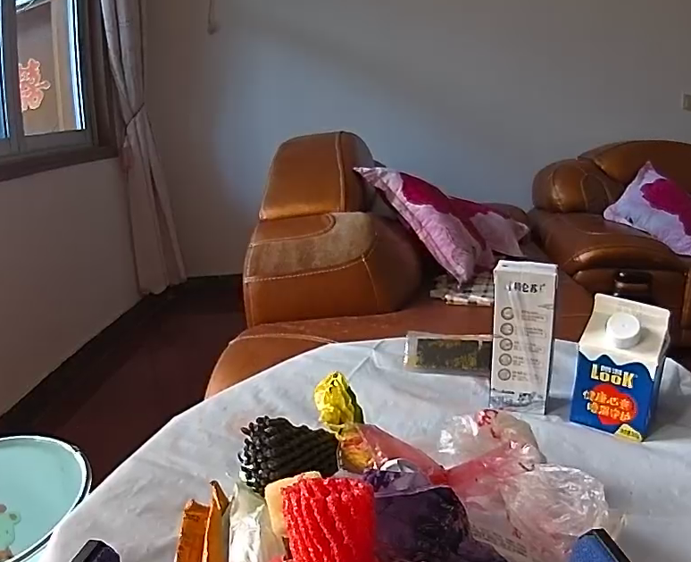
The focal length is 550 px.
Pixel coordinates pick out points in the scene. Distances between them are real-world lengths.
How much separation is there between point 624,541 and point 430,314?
1078 mm

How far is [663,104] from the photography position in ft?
8.470

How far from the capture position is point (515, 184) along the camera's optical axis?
2.780 meters

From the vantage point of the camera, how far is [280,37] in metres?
2.665

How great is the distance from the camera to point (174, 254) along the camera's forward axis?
2810 mm

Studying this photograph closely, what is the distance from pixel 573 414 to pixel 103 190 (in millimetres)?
2401

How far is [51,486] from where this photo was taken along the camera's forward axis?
1.571 feet

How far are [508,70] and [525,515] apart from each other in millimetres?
2748

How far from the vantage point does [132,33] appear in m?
2.366

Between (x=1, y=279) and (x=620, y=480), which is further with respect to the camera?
(x=1, y=279)

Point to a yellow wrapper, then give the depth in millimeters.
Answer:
(337, 400), 358 millimeters

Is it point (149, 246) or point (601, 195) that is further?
point (149, 246)

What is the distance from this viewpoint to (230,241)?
2930 mm

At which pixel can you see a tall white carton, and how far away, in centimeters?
[524,336], 46.0 centimeters

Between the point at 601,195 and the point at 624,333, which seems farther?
the point at 601,195

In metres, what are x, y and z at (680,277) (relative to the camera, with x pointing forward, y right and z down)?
(1.836, 1.274, -0.068)

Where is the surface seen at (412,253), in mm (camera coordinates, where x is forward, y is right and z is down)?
(1607, 193, -83)

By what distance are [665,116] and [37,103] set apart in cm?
310.2

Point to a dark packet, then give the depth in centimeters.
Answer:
(448,354), 55.5 centimeters

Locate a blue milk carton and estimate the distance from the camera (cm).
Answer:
[620, 372], 41.6 cm

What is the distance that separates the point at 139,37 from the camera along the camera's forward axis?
244.6cm

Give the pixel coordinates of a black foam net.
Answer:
[281, 448]
